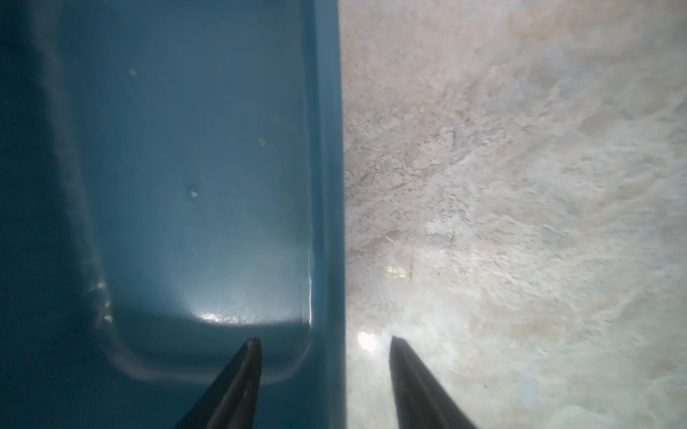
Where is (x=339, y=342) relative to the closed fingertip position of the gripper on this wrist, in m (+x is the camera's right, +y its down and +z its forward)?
(0.005, -0.015, -0.024)

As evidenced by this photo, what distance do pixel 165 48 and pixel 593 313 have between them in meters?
0.26

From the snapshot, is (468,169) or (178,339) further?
(178,339)

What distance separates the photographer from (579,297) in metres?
0.13

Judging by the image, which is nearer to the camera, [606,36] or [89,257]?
[606,36]

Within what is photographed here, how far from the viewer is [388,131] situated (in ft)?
0.41

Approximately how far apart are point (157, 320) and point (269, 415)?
8.5cm

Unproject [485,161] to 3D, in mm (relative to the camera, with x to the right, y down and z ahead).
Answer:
(82, -26, 123)

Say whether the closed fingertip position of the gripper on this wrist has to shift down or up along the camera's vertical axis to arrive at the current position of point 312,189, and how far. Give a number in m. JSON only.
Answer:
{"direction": "up", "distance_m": 0.063}

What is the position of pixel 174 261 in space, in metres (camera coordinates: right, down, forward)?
(-0.088, 0.026, 0.141)

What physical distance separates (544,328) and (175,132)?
0.748 feet

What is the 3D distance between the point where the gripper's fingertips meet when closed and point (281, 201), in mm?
71

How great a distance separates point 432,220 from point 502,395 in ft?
0.37

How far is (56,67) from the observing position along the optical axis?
123 millimetres

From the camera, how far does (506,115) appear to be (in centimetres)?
11.9

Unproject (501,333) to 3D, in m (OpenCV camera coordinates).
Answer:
(0.101, 0.064, 0.138)

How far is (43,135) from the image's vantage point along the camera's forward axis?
124 mm

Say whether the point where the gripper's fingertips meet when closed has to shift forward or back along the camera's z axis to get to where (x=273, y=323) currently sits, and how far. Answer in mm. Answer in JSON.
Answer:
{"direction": "forward", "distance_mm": 49}

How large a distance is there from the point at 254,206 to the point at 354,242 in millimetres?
58

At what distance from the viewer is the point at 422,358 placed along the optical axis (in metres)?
0.14

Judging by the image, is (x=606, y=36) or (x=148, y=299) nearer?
(x=606, y=36)

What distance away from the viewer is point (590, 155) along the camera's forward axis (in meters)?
0.12

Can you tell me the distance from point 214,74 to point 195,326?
13.4 centimetres

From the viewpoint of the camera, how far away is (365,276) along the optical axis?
138mm

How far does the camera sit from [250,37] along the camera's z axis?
0.382 feet
